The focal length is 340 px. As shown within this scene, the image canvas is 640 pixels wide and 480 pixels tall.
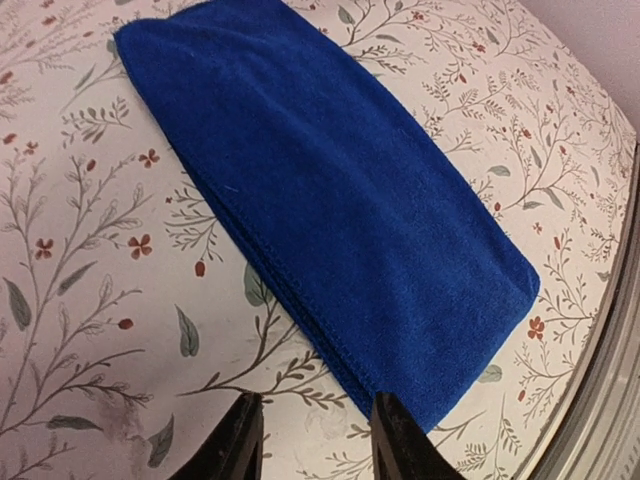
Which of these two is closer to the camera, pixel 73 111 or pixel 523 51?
pixel 73 111

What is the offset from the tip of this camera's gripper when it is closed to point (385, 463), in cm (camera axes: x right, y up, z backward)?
(1.9, -1.1, 1.5)

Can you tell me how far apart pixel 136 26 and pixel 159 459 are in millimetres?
295

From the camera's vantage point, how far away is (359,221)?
0.19m

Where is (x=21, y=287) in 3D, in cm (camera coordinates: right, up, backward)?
(-16.6, -2.9, -14.1)

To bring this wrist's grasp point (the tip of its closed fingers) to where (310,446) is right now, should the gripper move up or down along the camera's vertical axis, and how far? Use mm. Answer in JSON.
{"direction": "down", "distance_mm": 55}

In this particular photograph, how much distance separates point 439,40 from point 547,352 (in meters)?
0.30

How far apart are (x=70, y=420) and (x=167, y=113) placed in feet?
0.62

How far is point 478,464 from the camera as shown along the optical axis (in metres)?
0.16

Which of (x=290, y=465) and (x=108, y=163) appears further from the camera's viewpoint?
(x=108, y=163)

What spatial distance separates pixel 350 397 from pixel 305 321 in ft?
0.15

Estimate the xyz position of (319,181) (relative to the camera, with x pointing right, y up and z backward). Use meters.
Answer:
(0.001, 0.031, -0.193)

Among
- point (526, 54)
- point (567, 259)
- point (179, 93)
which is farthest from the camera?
point (526, 54)

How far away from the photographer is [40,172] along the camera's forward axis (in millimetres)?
164

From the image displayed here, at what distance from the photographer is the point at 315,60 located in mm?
228

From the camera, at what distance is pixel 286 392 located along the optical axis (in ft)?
0.52

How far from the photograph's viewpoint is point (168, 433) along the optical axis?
13.8 centimetres

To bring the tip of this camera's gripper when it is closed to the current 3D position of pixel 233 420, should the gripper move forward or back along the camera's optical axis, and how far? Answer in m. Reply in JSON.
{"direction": "back", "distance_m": 0.019}

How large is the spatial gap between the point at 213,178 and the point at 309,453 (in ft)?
0.52

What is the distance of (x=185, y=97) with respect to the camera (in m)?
0.20

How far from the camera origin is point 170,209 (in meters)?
0.18

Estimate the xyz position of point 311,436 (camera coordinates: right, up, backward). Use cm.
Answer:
(-0.3, -10.2, -15.3)

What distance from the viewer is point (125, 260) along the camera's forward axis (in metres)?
0.16

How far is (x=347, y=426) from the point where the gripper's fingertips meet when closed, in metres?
0.08

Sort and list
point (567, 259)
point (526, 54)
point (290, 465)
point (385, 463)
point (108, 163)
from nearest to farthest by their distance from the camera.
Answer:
1. point (385, 463)
2. point (290, 465)
3. point (108, 163)
4. point (567, 259)
5. point (526, 54)

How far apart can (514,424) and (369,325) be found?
130 mm

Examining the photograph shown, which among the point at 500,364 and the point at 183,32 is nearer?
the point at 500,364
